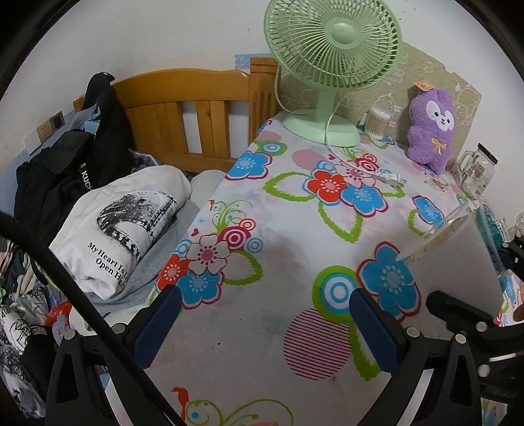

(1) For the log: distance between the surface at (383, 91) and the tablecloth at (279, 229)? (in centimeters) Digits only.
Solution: 46.4
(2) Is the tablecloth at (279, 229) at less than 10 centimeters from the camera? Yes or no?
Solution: no
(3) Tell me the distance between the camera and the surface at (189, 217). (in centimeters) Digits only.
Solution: 43.2
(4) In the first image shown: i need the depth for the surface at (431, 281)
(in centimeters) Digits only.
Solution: 17.0
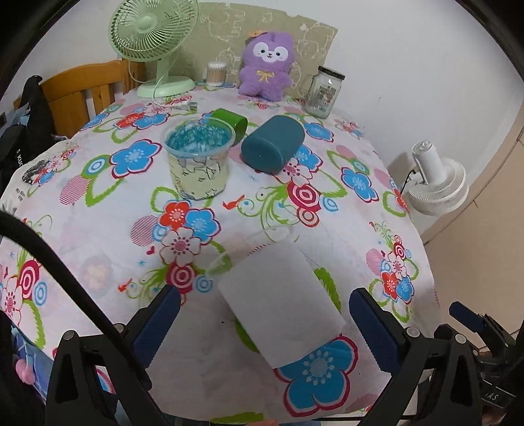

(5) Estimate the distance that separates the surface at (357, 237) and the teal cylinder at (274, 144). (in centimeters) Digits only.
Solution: 16.0
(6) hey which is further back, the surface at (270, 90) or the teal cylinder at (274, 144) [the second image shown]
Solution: surface at (270, 90)
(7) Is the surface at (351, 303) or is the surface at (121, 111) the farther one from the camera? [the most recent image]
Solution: surface at (121, 111)
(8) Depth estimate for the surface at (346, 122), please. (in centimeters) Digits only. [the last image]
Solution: 51.4
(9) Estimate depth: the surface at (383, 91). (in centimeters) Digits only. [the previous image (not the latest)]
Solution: 34.6
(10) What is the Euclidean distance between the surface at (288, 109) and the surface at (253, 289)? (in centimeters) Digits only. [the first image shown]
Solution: 48.5
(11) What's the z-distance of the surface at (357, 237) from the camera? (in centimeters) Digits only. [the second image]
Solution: 24.5
